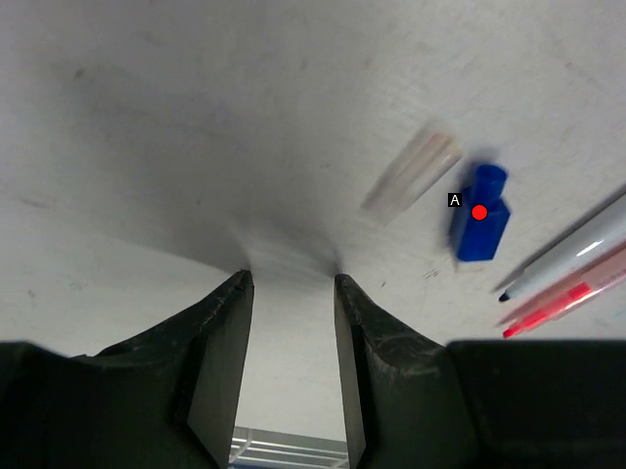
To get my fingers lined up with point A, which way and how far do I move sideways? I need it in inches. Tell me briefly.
2.3 inches right to line up with point A.
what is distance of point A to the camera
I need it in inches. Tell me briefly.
I'd estimate 4.5 inches.
